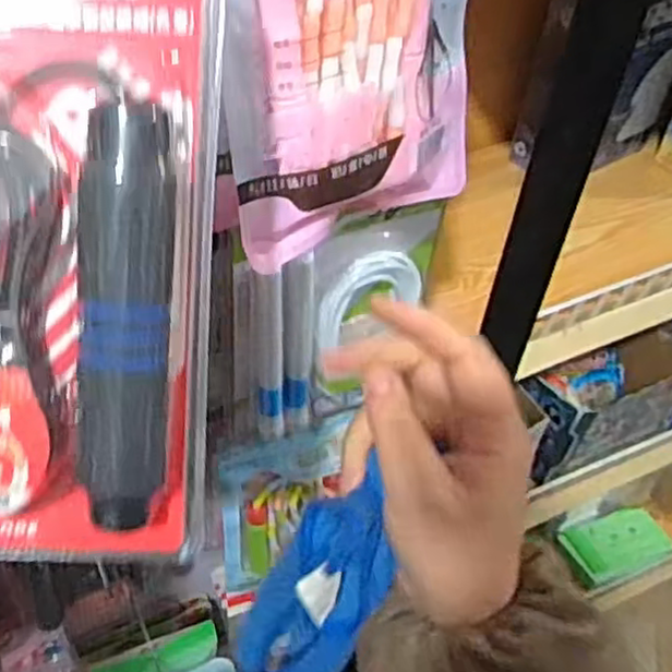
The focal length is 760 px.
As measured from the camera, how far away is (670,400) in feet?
3.418

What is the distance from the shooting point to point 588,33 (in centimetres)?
52.1

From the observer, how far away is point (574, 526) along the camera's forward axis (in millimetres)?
1546

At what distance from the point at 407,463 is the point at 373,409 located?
0.094 feet

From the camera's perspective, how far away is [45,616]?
2.382 ft

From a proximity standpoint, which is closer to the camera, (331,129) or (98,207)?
(98,207)

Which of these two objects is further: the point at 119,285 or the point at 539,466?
the point at 539,466

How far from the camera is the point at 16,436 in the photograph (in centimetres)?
24.1

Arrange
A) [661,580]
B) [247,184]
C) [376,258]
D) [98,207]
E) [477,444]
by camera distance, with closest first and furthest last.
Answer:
[98,207]
[477,444]
[247,184]
[376,258]
[661,580]

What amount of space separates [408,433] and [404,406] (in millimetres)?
12

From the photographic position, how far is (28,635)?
0.800 m

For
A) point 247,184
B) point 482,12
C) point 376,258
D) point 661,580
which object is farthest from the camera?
point 661,580

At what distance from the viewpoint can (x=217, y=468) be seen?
2.363ft

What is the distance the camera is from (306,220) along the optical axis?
0.407 m

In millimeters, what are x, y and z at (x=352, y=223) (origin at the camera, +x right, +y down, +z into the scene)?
(6, -78, 532)

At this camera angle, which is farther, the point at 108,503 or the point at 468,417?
the point at 468,417

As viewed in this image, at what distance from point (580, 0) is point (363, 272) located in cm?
21.4

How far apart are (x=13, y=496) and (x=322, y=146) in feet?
0.745

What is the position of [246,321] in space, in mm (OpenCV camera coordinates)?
(-69, -11, 540)

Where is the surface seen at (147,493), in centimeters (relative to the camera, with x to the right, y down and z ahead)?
(-6.9, 5.7, 26.6)

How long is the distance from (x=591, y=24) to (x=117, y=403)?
0.410 meters

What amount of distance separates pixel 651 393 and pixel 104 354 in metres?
0.873

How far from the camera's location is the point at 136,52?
258mm
